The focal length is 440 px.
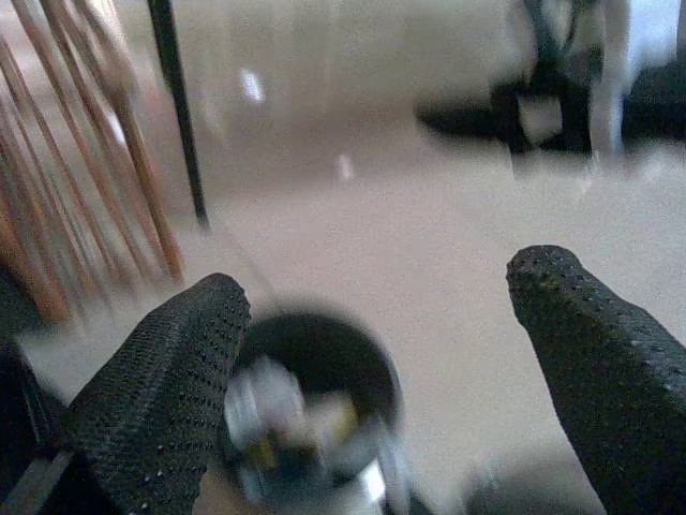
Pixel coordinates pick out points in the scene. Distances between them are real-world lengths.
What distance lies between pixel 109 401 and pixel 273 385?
52.8 centimetres

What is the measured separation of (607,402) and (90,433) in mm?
73

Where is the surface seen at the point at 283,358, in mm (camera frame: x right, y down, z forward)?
(-86, 139, 594)

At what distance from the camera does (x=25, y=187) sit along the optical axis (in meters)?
0.608

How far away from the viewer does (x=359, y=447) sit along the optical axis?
47.8 cm

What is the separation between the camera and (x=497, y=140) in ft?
0.934

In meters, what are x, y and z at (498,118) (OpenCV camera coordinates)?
(0.103, -0.094, 0.296)

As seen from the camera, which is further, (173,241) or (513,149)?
(173,241)

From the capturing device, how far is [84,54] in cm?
46.9

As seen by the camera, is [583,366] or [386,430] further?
[386,430]

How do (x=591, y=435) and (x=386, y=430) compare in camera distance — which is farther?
(x=386, y=430)

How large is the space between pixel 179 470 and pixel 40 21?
0.578m

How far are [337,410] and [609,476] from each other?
0.486 m

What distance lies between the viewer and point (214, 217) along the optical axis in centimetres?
86.9

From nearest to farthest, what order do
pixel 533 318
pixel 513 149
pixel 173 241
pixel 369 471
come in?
pixel 533 318, pixel 513 149, pixel 369 471, pixel 173 241

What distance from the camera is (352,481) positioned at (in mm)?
467

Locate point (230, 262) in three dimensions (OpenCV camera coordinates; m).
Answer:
(-0.217, 0.011, 0.820)

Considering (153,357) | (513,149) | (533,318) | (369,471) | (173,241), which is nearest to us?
(153,357)

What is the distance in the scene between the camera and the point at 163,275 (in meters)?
0.782

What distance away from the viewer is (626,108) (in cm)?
22.2

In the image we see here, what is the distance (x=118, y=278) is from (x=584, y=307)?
820 millimetres

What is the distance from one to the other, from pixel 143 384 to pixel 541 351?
0.236 feet

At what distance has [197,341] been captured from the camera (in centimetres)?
7.4
